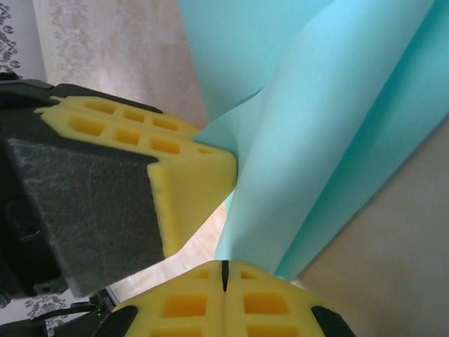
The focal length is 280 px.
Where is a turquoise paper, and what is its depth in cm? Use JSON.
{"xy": [290, 135], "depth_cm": 8.1}
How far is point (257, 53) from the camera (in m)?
0.09
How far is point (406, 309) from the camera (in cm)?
6.8
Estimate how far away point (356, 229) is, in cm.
7.5
